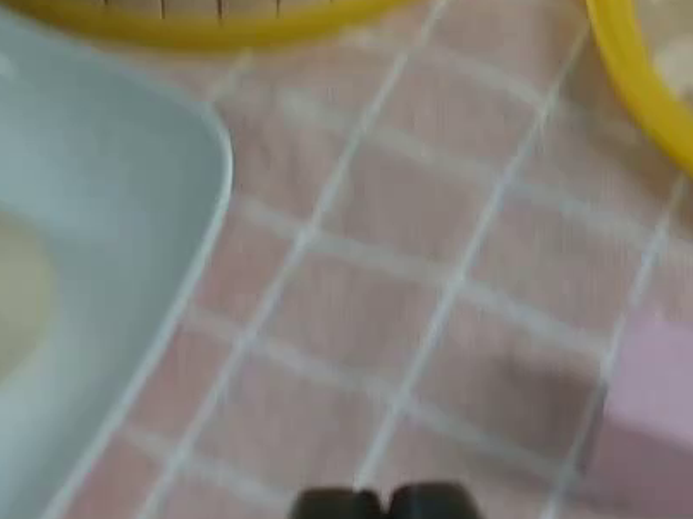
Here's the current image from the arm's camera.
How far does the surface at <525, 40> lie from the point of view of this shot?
0.515 meters, roughly.
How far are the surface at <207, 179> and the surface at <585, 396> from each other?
About 0.124 meters.
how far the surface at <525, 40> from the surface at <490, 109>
Best guess: 0.033 meters.
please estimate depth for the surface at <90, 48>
Around 0.482 meters.
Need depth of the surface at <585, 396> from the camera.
I'd estimate 0.435 meters.
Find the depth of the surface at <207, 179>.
About 0.449 meters from the camera.
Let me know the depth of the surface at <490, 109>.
Approximately 0.497 meters.
